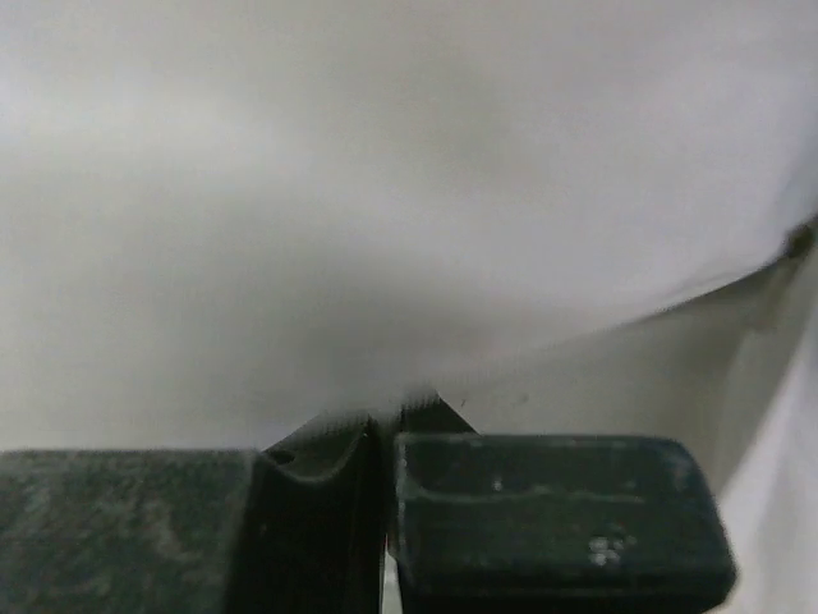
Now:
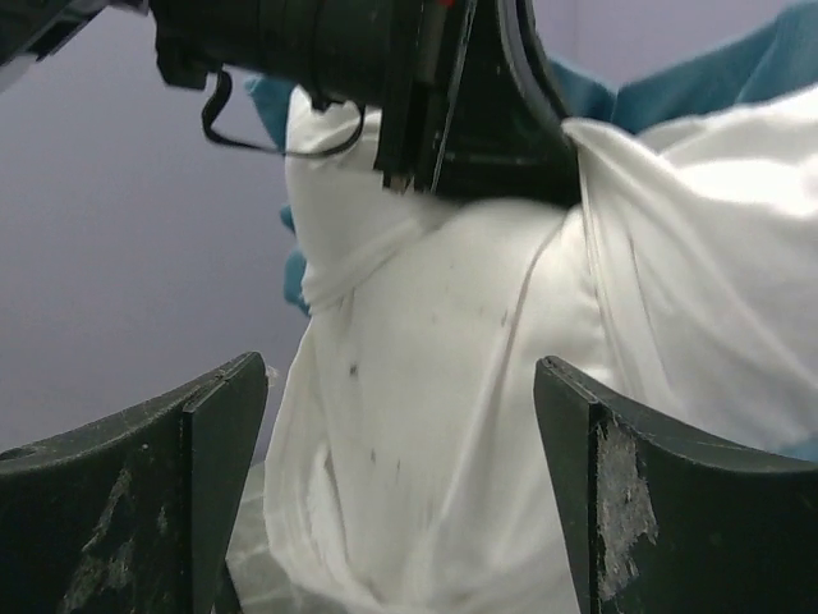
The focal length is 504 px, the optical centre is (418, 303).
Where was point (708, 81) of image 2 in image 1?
out of view
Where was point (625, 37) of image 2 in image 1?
out of view
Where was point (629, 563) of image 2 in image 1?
on the gripper
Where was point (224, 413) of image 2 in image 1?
on the gripper
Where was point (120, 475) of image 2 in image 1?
on the gripper
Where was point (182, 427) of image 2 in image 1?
on the gripper
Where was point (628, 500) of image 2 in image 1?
on the gripper
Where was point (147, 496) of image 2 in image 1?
on the gripper
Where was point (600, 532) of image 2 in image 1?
on the gripper
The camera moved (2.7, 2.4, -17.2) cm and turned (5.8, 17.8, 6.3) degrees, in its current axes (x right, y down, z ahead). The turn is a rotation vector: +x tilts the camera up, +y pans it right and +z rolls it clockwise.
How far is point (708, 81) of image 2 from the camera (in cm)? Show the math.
Same point in image 1: out of view, so can't triangulate
Depth ≈ 20.1 cm
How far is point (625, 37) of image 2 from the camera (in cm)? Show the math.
Same point in image 1: out of view, so can't triangulate
Depth ≈ 69.1 cm
